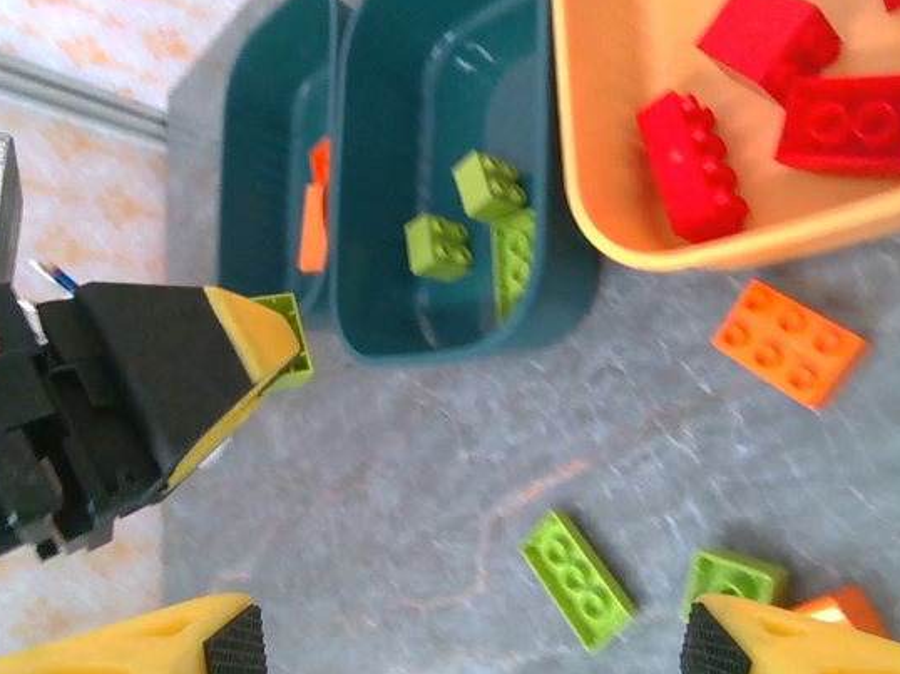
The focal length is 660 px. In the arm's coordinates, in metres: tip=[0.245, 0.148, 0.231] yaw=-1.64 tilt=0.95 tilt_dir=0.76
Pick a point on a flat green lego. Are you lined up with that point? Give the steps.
Flat green lego: pixel (577, 577)
Where the gripper would land if lowered straight down: (887, 523)
Error right in the image ≈ -0.137 m
Error up in the image ≈ -0.035 m
Image right, in the arm's axes = (cos(yaw), sin(yaw)) = (cos(-1.64), sin(-1.64)) = (-0.069, -0.998)
Image up, in the arm's axes = (-sin(yaw), cos(yaw)) = (0.998, -0.069)
Move = error right × image right + error up × image up = -0.137 × (-0.069, -0.998) + (-0.035) × (0.998, -0.069) = (-0.025, 0.139) m
Target = tip + move = (0.245, 0.148) + (-0.025, 0.139) = (0.220, 0.287) m
Length of the move = √((-0.025)² + 0.139²) = 0.141 m
Lined up (within 0.02 m)? 0.141 ≥ 0.02, so no
